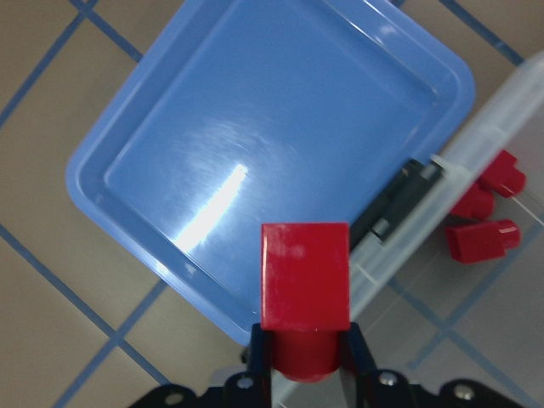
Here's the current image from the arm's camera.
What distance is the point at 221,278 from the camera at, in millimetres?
roughly 401mm

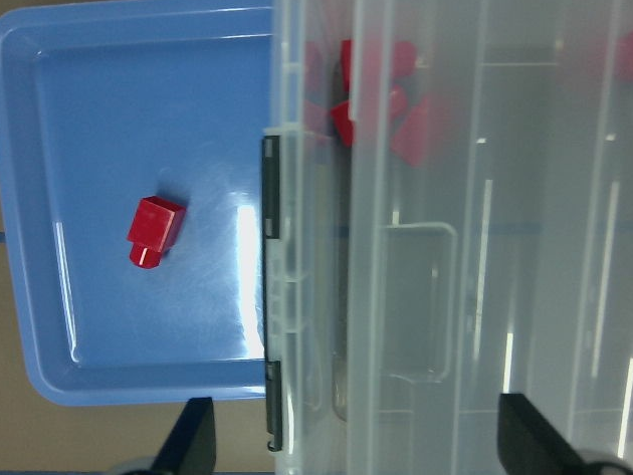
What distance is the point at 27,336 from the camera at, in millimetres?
roughly 402mm

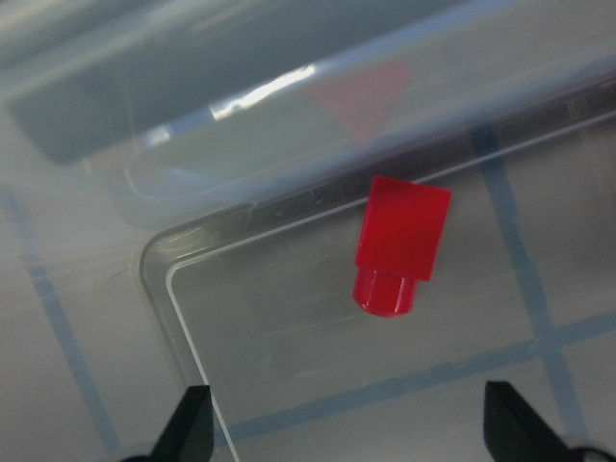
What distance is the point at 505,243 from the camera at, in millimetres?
roughly 206mm

